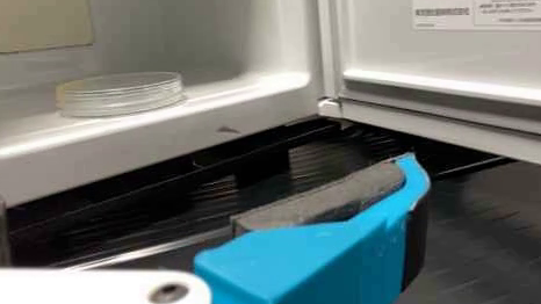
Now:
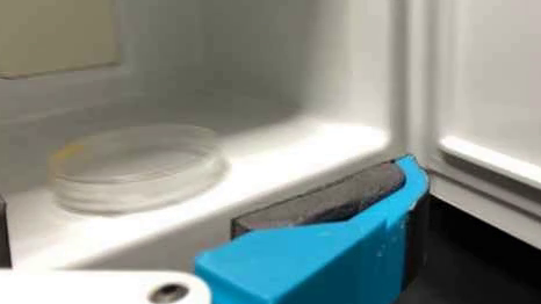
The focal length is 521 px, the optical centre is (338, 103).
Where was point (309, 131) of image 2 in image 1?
[249, 80]
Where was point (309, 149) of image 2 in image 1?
[249, 87]
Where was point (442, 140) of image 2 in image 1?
[345, 72]
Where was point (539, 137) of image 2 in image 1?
[399, 54]
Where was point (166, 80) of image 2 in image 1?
[133, 60]
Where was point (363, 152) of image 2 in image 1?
[289, 86]
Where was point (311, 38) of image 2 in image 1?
[248, 11]
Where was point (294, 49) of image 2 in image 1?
[236, 21]
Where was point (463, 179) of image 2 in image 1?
[359, 97]
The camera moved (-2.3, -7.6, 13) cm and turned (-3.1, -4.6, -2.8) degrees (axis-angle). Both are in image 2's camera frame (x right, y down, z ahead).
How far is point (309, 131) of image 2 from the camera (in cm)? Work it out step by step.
In image 1: (249, 80)
Lens distortion: small
Without the rotation = (249, 80) rotated by (3.1, 4.6, 2.8) degrees = (293, 49)
Parallax in y = 49 − 131 = -82 px
Pixels from centre = 49 − 103 = -54 px
Depth = (focal length × move down − pixels from centre × move ahead) / parallax = (521 × (-7.6) − (-54) × 13) / (-82) = (-3959.6 − (-702)) / (-82) = -3257.6 / (-82) = 39.7 cm
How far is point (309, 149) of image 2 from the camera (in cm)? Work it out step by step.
In image 1: (249, 87)
Lens distortion: small
Without the rotation = (249, 87) rotated by (3.1, 4.6, 2.8) degrees = (293, 56)
Parallax in y = 56 − 149 = -93 px
Pixels from centre = 56 − 103 = -47 px
Depth = (focal length × move down − pixels from centre × move ahead) / parallax = (521 × (-7.6) − (-47) × 13) / (-93) = (-3959.6 − (-611)) / (-93) = -3348.6 / (-93) = 36.0 cm
